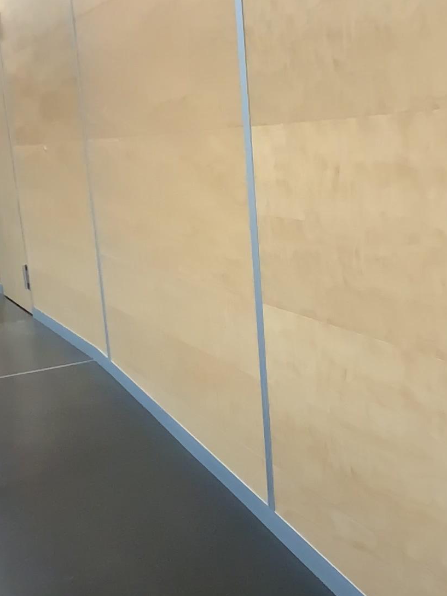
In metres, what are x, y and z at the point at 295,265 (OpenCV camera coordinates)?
(0.19, -0.09, 2.33)

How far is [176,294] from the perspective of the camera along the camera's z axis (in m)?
3.17

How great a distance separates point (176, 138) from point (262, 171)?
63 cm

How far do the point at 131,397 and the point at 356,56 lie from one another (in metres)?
2.24

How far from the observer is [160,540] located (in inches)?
104

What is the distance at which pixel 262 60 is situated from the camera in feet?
7.61

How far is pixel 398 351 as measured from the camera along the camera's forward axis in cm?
194

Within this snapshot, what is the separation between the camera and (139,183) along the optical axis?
3.37 m

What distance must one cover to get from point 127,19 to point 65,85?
98 centimetres

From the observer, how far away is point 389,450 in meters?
2.02

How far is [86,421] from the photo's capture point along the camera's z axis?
357 centimetres

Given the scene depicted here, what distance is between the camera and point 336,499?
229cm

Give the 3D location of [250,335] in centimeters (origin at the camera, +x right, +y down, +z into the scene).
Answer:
(8, 11, 264)

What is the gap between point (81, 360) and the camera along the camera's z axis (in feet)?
14.6

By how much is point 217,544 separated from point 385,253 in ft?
3.74

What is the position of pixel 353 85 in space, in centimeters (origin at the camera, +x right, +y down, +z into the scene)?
(29, -47, 196)

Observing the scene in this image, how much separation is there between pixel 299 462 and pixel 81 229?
2.16 metres
